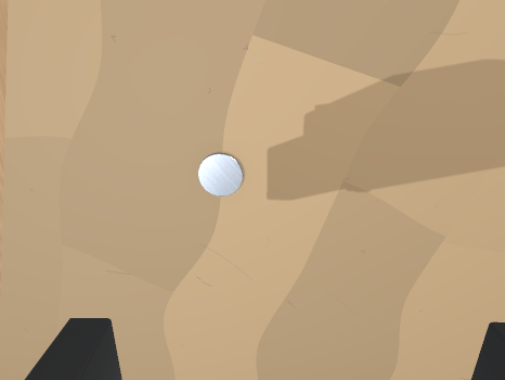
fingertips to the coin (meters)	0.03 to the left, 0.02 up, 0.09 forward
